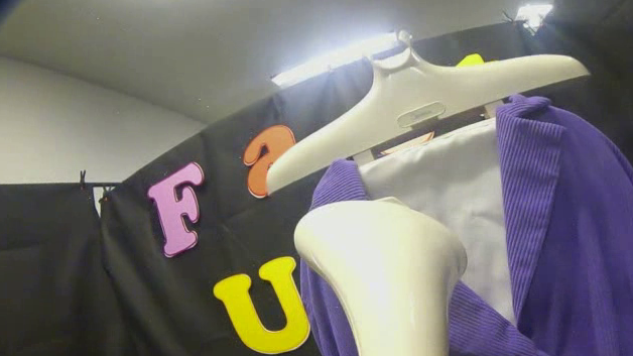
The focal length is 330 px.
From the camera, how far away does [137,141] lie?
214.9 centimetres

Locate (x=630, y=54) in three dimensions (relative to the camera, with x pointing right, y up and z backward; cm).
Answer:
(67.6, 40.2, -46.2)

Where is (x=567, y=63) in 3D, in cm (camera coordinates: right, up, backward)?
(24.9, 16.1, -26.1)

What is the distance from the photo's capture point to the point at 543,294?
19.8 centimetres

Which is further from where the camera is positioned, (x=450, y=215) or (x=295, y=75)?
(x=295, y=75)

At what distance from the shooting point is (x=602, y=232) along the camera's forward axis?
181mm

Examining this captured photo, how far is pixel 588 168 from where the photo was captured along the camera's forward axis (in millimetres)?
198

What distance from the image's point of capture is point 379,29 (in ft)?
8.787

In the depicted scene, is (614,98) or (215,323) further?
(215,323)

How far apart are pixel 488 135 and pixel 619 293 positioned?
0.630ft

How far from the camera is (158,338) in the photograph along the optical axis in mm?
944

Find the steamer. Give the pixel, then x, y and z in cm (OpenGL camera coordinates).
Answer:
(394,286), at (2.9, -4.7, -11.6)

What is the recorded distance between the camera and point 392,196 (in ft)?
0.945

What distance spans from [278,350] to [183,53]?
2.325 meters

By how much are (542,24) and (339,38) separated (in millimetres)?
2111

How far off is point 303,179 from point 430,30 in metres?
3.143

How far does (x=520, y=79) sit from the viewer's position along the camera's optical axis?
278 millimetres

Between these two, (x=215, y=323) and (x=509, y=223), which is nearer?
(x=509, y=223)
